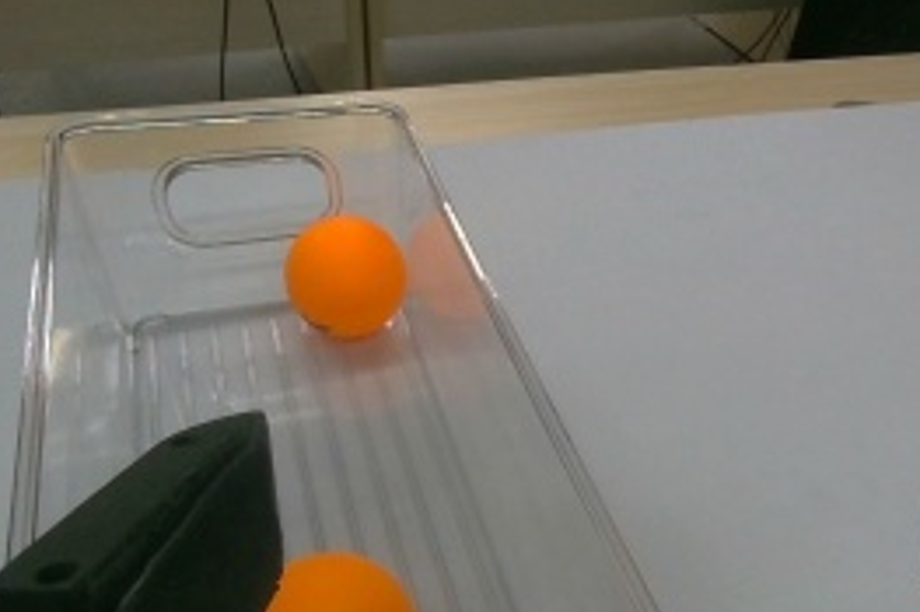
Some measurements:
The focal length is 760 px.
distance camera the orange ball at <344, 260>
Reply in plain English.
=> The camera is 241 millimeters from the orange ball at <344, 260>.
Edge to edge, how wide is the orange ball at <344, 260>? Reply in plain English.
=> About 39 millimeters across.
